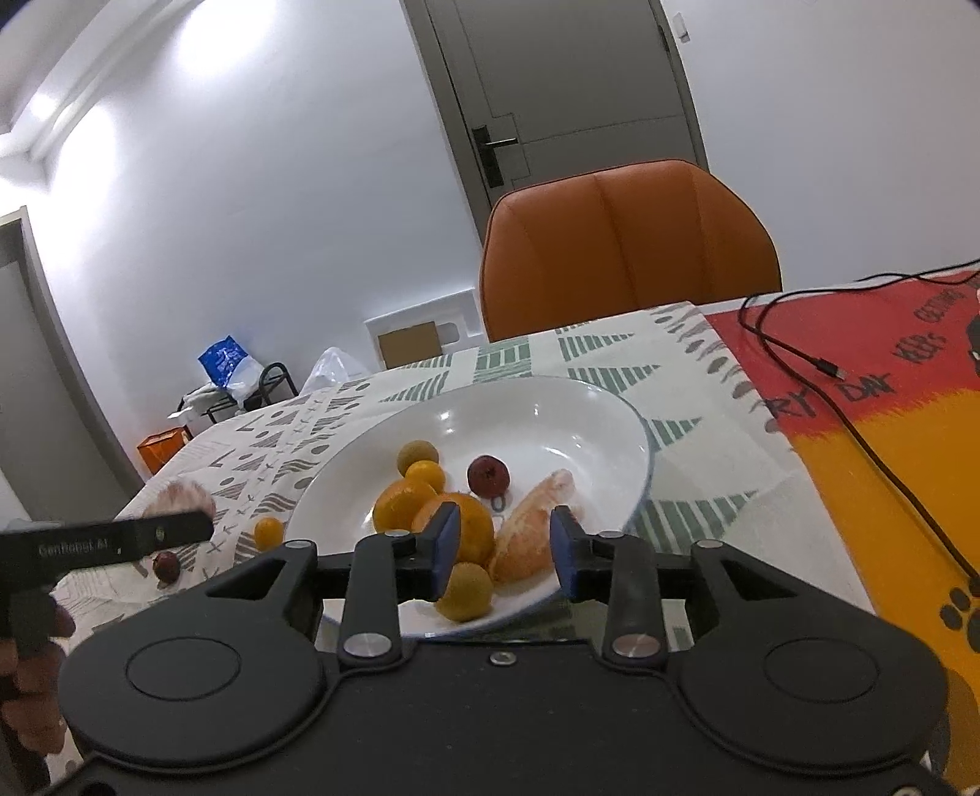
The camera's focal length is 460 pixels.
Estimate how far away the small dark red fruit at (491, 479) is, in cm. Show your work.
Physical size ≈ 2.5 cm
Endpoints: (468, 468), (507, 487)
Size in pixels = √((507 − 468)² + (487 − 468)²) = 43 px
Distance = focal length × physical size / size in pixels = 460 × 2.5 / 43 = 26.7 cm
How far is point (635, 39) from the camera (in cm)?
119.1
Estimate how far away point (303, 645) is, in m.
0.053
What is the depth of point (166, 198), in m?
1.536
